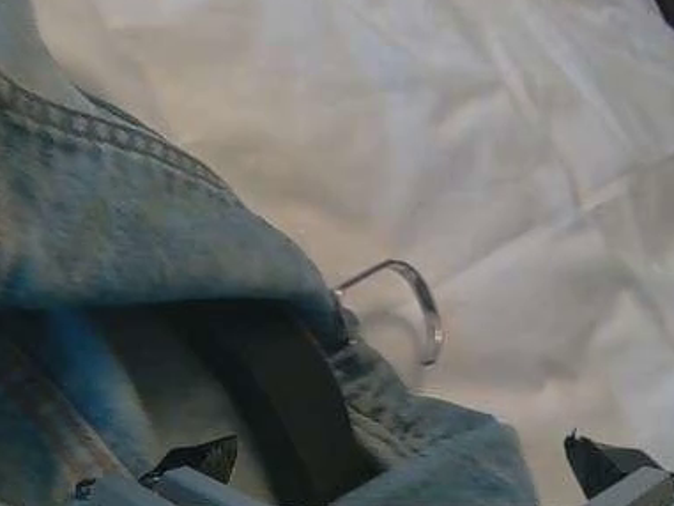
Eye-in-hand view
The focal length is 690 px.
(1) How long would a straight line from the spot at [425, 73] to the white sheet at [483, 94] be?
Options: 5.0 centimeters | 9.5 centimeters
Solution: 5.0 centimeters
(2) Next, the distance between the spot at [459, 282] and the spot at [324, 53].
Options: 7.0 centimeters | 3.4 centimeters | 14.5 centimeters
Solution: 14.5 centimeters
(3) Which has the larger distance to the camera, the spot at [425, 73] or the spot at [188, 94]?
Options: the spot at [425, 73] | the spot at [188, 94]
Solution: the spot at [425, 73]
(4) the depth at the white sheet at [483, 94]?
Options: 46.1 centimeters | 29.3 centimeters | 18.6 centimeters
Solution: 46.1 centimeters
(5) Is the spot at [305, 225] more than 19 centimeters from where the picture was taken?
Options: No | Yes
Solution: Yes
